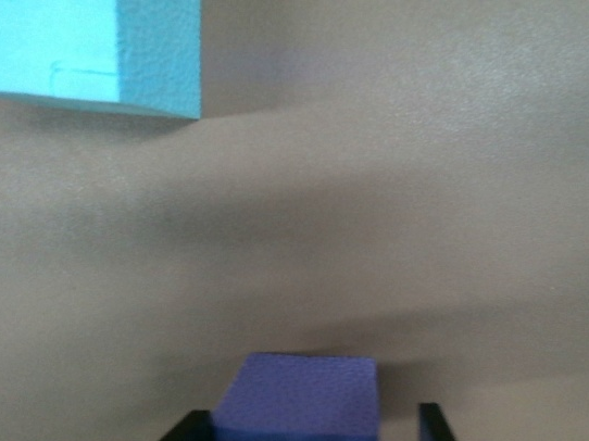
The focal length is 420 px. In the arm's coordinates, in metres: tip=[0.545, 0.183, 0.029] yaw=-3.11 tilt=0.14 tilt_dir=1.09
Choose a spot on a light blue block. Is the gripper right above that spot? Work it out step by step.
Light blue block: pixel (125, 57)
Where the gripper would land: (316, 415)
Offset right in the image ~ -0.048 m
Offset up in the image ~ 0.126 m
Image right, in the arm's axes = (cos(yaw), sin(yaw)) = (cos(-3.11), sin(-3.11)) = (-1.000, -0.032)
Image up, in the arm's axes = (-sin(yaw), cos(yaw)) = (0.032, -1.000)
Move = offset right * image right + offset up * image up = -0.048 * (-1.000, -0.032) + 0.126 * (0.032, -1.000) = (0.052, -0.124) m
New position = tip + move = (0.545, 0.183) + (0.052, -0.124) = (0.597, 0.059) m
Distance to move = sqrt(0.052**2 + (-0.124)**2) = 0.134 m
Lined up (within 0.02 m)? 0.134 >= 0.02, so no
